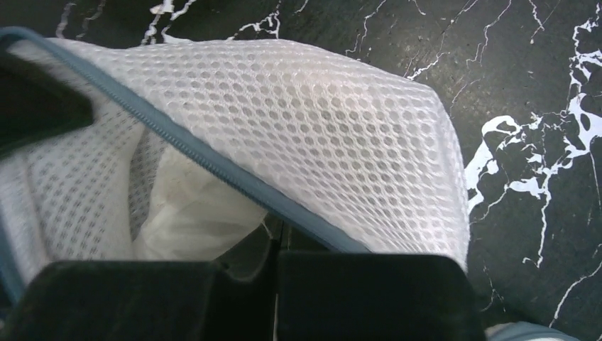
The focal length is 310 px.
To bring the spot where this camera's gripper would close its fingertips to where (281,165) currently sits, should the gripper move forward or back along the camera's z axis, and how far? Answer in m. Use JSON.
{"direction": "back", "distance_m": 0.057}

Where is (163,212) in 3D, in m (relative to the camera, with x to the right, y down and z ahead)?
(-0.062, 0.017, 0.139)

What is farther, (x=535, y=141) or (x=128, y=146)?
(x=535, y=141)

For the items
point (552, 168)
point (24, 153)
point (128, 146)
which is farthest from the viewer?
point (552, 168)

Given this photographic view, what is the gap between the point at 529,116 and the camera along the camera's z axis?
178 millimetres

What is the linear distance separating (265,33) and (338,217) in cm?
13.6

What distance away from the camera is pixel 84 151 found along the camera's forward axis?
12.4 centimetres

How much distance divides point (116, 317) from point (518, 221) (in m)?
0.209

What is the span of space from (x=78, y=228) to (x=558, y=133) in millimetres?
249

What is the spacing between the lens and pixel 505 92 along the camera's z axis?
17.8 cm

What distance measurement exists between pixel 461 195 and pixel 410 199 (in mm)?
20

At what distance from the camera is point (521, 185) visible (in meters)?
0.179

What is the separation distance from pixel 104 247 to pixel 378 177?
0.371ft

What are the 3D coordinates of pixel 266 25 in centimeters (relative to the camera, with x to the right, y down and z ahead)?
(-2.1, -8.8, 18.2)

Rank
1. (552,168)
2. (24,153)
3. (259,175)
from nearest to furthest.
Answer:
(259,175) → (24,153) → (552,168)

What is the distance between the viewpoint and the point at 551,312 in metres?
0.179

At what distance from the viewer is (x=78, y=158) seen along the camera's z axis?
123 mm

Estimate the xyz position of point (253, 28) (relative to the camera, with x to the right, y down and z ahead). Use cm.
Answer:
(-2.8, -8.6, 18.2)

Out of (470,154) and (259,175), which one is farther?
(470,154)

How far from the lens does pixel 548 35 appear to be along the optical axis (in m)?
0.177

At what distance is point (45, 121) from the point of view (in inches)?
4.40

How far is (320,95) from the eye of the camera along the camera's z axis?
0.310ft

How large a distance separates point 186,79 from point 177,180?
58mm

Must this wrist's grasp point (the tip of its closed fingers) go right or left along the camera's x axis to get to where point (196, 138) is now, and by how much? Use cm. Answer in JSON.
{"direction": "left", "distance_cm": 2.3}

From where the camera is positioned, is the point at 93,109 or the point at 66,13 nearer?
the point at 93,109

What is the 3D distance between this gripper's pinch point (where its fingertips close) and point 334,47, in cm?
10.1

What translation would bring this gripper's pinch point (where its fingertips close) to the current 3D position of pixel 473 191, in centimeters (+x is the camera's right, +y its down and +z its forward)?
(10.9, -0.7, 3.0)
